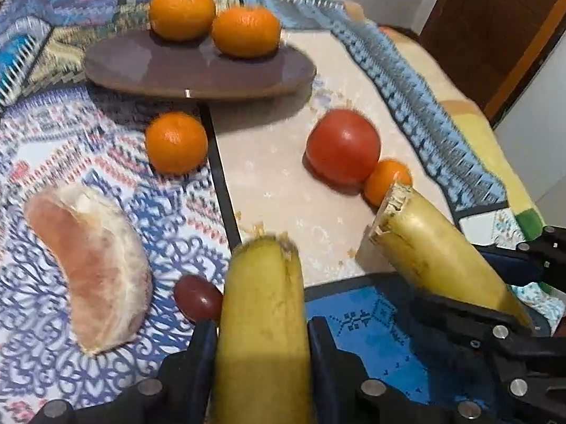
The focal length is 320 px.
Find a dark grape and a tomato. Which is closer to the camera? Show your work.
Dark grape: pixel (198, 297), depth ≈ 14.0 cm
Tomato: pixel (343, 145), depth ≈ 18.1 cm
Compare the depths: 14.0 < 18.1
Closer to the camera: dark grape
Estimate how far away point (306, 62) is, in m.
0.251
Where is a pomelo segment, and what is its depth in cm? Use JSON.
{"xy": [95, 268], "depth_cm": 13.2}
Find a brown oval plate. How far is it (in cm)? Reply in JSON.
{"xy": [179, 73], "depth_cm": 23.1}
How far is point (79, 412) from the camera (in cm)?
6.6
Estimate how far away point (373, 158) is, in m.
0.188
